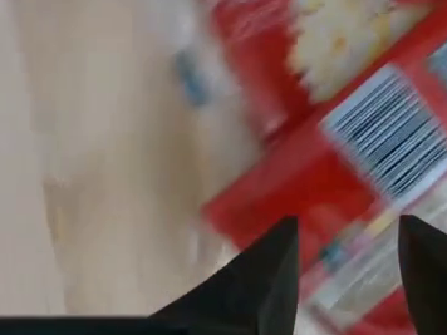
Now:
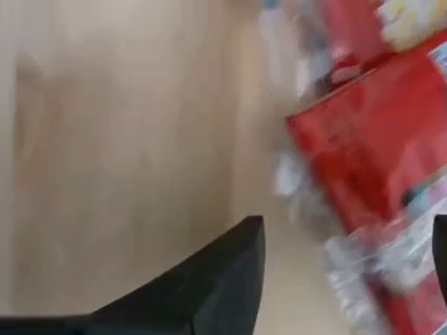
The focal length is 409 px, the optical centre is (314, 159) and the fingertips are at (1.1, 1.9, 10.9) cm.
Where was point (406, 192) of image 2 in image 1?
[319, 250]
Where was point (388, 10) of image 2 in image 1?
[313, 77]
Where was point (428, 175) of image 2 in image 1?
[338, 233]
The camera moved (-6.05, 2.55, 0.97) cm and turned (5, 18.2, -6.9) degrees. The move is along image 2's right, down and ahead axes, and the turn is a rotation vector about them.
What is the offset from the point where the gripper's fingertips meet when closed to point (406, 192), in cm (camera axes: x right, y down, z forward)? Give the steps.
In image 1: (319, 250)
Lens distortion: small
Corrected for the turn = (319, 250) rotated by (-5, -18.2, 6.9) degrees = (169, 286)
Disparity in x = 169 - 406 = -237 px
Pixels from centre = 169 - 314 = -145 px
Depth = (focal length * move right - pixels from centre * move ahead) / disparity = (409 * (-6.05) - (-145) * 0.97) / (-237) = (-2474.45 - (-140.65)) / (-237) = -2333.8 / (-237) = 9.8 cm
Right of the camera = (x - centre x) * depth / focal length = (406 - 314) * 9.8 / 409 = 2.2 cm
Down from the camera = (y - centre y) * depth / focal length = (192 - 159) * 9.8 / 409 = 0.8 cm
From the fingertips = (right, down, depth) - fingertips = (2.2, 0.8, 9.8) - (1.1, 1.9, 10.9) = (1.1, -1.1, -1.1) cm
Would the fingertips close on that exact spot? maybe
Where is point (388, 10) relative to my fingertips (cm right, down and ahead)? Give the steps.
In image 1: (313, 77)
Lens distortion: small
Corrected for the turn = (313, 77) rotated by (-5, -18.2, 6.9) degrees = (188, 103)
Disparity in x = 188 - 388 = -200 px
Pixels from centre = 188 - 314 = -126 px
Depth = (focal length * move right - pixels from centre * move ahead) / disparity = (409 * (-6.05) - (-126) * 0.97) / (-200) = (-2474.45 - (-122.22)) / (-200) = -2352.23 / (-200) = 11.8 cm
Right of the camera = (x - centre x) * depth / focal length = (388 - 314) * 11.8 / 409 = 2.1 cm
Down from the camera = (y - centre y) * depth / focal length = (10 - 159) * 11.8 / 409 = -4.3 cm
From the fingertips = (right, down, depth) - fingertips = (2.1, -4.3, 11.8) - (1.1, 1.9, 10.9) = (1.0, -6.2, 0.9) cm
Would the fingertips close on that exact spot? no
